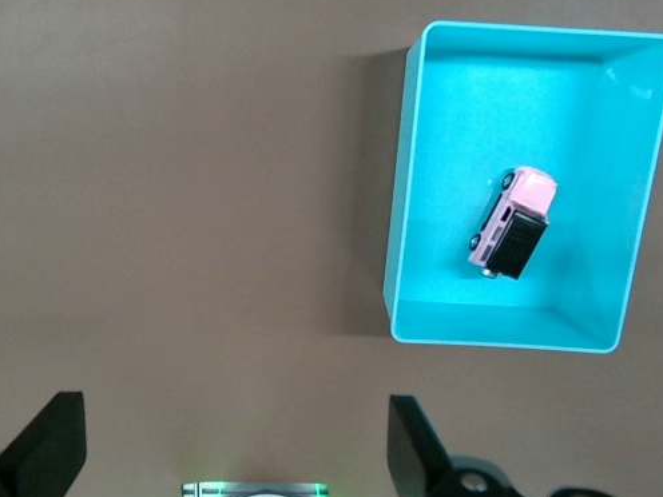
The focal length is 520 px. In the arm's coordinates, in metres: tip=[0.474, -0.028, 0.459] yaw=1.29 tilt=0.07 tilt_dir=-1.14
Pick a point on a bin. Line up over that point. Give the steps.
Bin: at (404, 190)
Spot straight below the gripper: (284, 206)
Offset right in the image ≈ 0.124 m
Offset up in the image ≈ 0.028 m
Image right, in the arm's axes = (cos(yaw), sin(yaw)) = (cos(1.29), sin(1.29)) = (0.277, 0.961)
Image up, in the arm's axes = (-sin(yaw), cos(yaw)) = (-0.961, 0.277)
Move = offset right · image right + offset up · image up = 0.124 · (0.277, 0.961) + 0.028 · (-0.961, 0.277) = (0.007, 0.127) m
New position = tip + move = (0.474, -0.028) + (0.007, 0.127) = (0.481, 0.099) m
Length of the move = √(0.007² + 0.127²) = 0.127 m
Lined up to begin with (within 0.02 m)? 0.127 ≥ 0.02, so no
